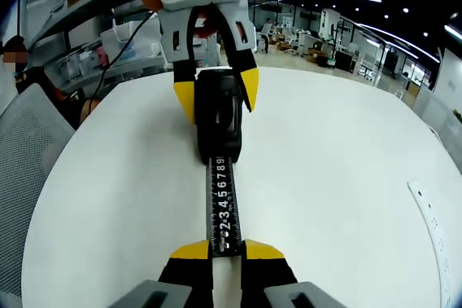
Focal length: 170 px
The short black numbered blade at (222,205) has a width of twenty-three millimetres.
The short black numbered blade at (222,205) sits one hundred thirty-four millimetres from the camera.
